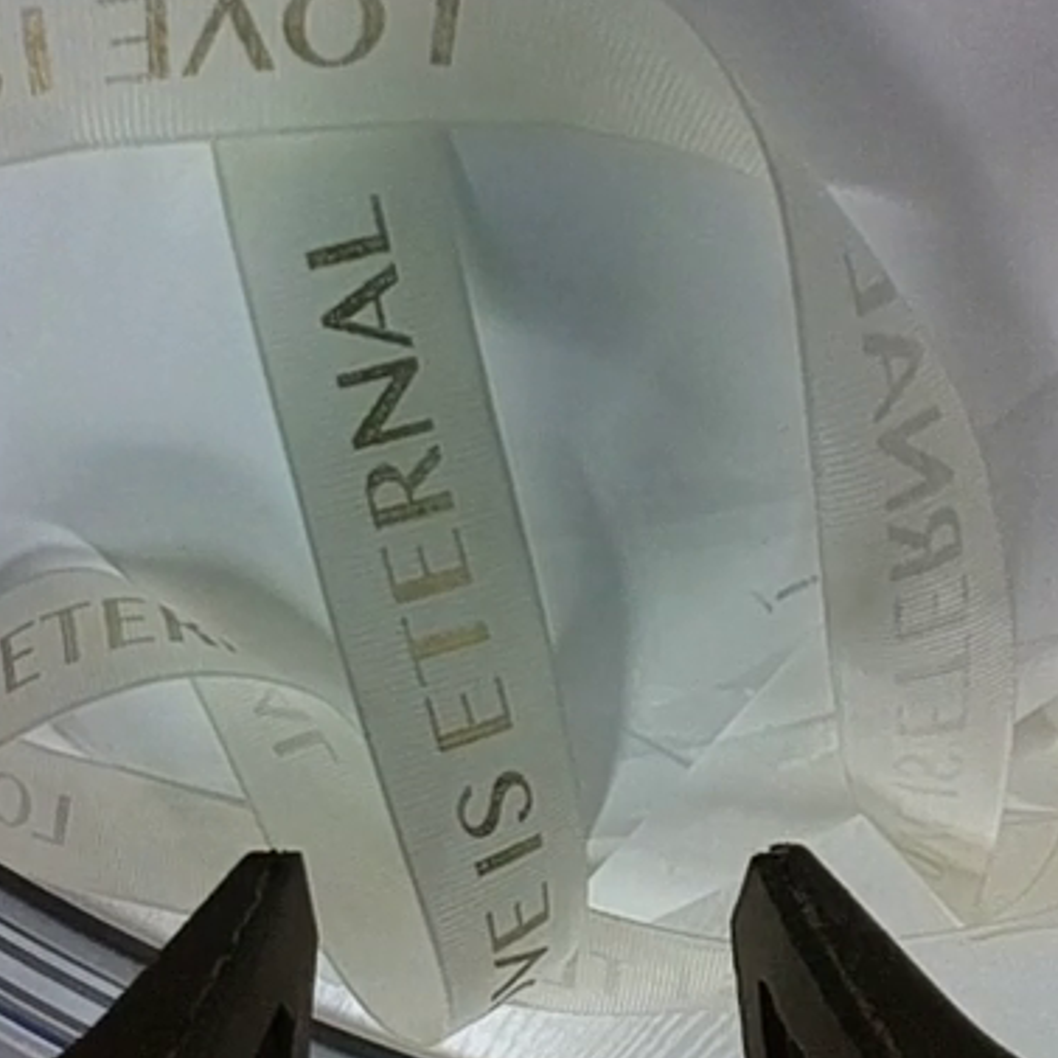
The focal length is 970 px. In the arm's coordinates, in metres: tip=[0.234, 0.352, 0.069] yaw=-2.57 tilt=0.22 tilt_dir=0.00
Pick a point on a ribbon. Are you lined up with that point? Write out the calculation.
Ribbon: at (388, 467)
Where the gripper would land: (571, 767)
Gap right in the picture ≈ -0.021 m
Gap up in the picture ≈ 0.037 m
Picture right, in the arm's axes = (cos(yaw), sin(yaw)) = (cos(-2.57), sin(-2.57)) = (-0.841, -0.541)
Picture up, in the arm's axes = (-sin(yaw), cos(yaw)) = (0.541, -0.841)
Move = gap right × picture right + gap up × picture up = -0.021 × (-0.841, -0.541) + 0.037 × (0.541, -0.841) = (0.038, -0.020) m
New position = tip + move = (0.234, 0.352) + (0.038, -0.020) = (0.272, 0.332) m
Length of the move = √(0.038² + (-0.020)²) = 0.043 m
Lined up (within 0.02 m)? 0.043 ≥ 0.02, so no
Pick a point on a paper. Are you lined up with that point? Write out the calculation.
Paper: at (1048, 18)
Where the gripper would land: (571, 767)
Gap right in the picture ≈ 0.062 m
Gap up in the picture ≈ 0.093 m
Picture right, in the arm's axes = (cos(yaw), sin(yaw)) = (cos(-2.57), sin(-2.57)) = (-0.841, -0.541)
Picture up, in the arm's axes = (-sin(yaw), cos(yaw)) = (0.541, -0.841)
Move = gap right × picture right + gap up × picture up = 0.062 × (-0.841, -0.541) + 0.093 × (0.541, -0.841) = (-0.002, -0.112) m
New position = tip + move = (0.234, 0.352) + (-0.002, -0.112) = (0.232, 0.240) m
Length of the move = √((-0.002)² + (-0.112)²) = 0.112 m
Lined up (within 0.02 m)? 0.112 ≥ 0.02, so no
